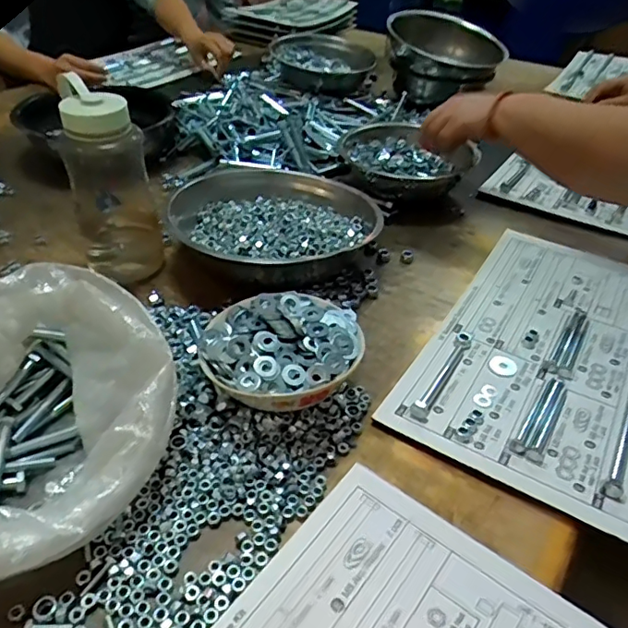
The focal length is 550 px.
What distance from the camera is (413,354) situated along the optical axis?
22.99 inches

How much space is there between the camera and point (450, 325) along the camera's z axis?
2.015 ft

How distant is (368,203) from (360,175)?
101 millimetres

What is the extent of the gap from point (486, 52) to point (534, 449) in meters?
0.91

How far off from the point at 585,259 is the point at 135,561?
2.022 feet

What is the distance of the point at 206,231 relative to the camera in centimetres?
70.0

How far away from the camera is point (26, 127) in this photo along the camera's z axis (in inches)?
32.76

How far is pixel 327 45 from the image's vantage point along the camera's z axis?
1.18 meters

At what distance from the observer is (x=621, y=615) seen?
1148 mm

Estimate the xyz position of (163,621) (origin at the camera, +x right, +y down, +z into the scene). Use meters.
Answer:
(-0.099, 0.203, 0.363)

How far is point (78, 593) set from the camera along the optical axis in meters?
0.38

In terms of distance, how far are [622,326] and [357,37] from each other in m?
1.52

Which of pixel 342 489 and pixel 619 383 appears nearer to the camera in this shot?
pixel 342 489

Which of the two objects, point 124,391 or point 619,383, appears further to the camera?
point 619,383

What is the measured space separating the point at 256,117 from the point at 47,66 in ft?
1.72

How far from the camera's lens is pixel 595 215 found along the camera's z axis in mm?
832

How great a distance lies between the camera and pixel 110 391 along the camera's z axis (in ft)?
1.43

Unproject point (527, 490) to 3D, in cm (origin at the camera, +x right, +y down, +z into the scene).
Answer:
(17.3, 14.3, 44.7)

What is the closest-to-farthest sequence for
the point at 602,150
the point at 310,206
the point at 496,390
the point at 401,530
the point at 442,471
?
the point at 401,530 < the point at 442,471 < the point at 496,390 < the point at 602,150 < the point at 310,206

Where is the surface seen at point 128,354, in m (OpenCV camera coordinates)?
(-0.148, 0.032, 0.441)

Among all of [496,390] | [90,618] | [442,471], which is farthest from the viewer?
[496,390]

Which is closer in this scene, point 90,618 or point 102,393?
point 90,618

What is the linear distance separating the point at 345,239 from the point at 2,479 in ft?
1.43
